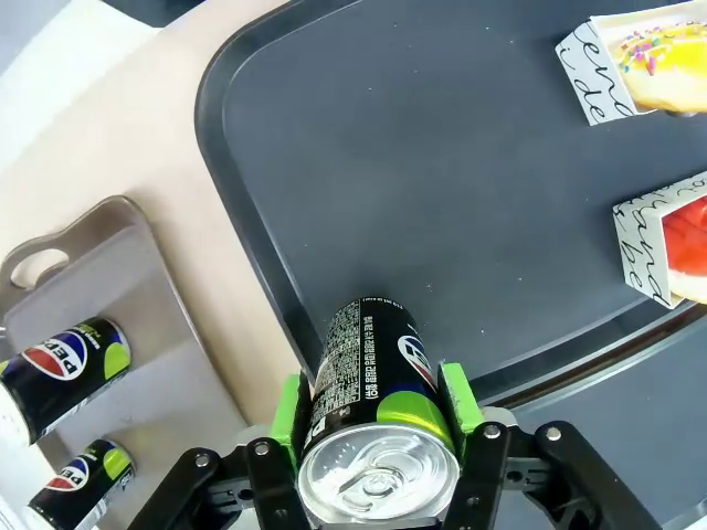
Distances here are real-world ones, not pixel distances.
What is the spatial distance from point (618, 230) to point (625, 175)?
0.115 feet

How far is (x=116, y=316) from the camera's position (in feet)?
0.86

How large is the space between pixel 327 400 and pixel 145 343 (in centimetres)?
20.9

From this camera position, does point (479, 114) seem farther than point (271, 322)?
No

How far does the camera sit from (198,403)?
0.895 feet

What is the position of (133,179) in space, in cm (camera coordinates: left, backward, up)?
(15.5, -23.4, 7.2)

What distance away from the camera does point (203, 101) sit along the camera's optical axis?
0.21 metres

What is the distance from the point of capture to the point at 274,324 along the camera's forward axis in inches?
9.88

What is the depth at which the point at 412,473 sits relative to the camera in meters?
0.10

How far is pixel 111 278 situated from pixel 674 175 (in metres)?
0.40

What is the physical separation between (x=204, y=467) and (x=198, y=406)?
0.21 m

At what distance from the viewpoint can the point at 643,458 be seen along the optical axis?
0.834 feet

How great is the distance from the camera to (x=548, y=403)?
24.7 cm

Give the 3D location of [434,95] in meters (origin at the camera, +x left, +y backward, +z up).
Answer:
(-0.041, -0.203, 0.106)

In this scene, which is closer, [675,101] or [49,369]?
[675,101]

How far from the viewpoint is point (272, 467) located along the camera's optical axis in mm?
90

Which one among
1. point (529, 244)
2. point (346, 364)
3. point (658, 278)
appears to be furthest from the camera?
point (529, 244)

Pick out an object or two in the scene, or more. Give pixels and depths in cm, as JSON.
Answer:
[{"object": "can", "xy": [375, 381], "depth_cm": 11.9}, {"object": "tray", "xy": [442, 188], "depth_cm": 21.7}]
